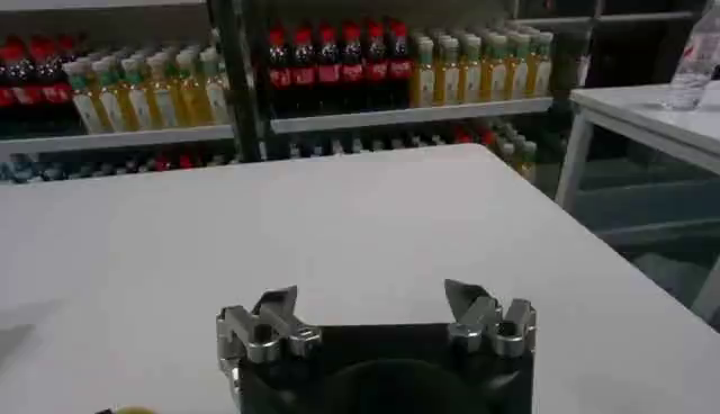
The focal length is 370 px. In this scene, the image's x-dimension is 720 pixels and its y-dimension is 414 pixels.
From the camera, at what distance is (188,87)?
1.061 metres

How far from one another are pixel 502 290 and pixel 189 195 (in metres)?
0.457

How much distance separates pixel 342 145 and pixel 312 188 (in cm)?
76.8

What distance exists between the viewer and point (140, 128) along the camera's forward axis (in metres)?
1.089

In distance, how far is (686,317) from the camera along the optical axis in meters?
0.319

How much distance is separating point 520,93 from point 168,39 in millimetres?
1172

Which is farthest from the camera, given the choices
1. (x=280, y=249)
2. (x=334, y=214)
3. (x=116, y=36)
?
(x=116, y=36)

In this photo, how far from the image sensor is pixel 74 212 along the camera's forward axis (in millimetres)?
526

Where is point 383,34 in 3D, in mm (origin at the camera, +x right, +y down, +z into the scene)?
(54, -518, 1070)

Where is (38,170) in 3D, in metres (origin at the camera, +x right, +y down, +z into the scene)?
(-1.060, -0.143, 1.199)

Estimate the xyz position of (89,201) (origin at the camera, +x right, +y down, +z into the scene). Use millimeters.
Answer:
(-412, -19, 552)

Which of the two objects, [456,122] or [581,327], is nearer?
[581,327]

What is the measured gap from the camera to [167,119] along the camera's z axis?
1.084 m

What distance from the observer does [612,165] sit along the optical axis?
2.291 metres

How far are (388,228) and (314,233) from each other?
0.299 ft

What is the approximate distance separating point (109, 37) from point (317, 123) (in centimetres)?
77.6

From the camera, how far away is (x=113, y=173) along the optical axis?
3.972 feet

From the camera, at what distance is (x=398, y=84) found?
1130mm

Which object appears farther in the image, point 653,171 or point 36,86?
point 653,171

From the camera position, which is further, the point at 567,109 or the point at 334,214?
the point at 567,109

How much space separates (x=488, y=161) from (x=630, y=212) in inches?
70.68

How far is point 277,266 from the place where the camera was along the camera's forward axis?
404 mm

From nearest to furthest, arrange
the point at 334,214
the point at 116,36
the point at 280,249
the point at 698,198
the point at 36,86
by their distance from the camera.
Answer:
the point at 280,249, the point at 334,214, the point at 36,86, the point at 116,36, the point at 698,198
